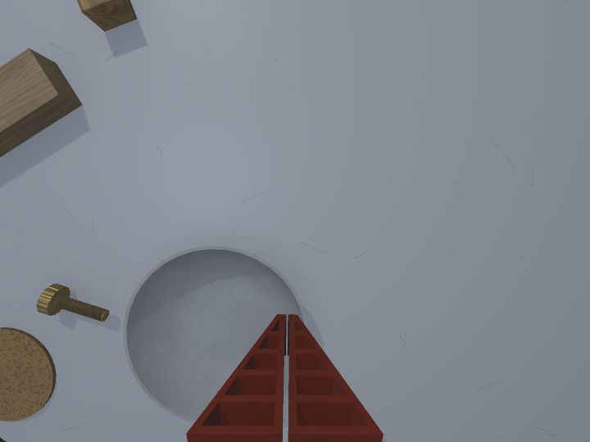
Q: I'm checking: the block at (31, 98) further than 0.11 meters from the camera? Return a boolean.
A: true
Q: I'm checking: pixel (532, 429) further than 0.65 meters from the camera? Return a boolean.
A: false
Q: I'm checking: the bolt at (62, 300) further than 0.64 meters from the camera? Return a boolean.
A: false
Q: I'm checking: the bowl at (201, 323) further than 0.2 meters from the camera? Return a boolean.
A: true
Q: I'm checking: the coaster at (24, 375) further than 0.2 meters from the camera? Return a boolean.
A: true
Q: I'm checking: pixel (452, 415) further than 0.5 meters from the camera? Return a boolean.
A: false
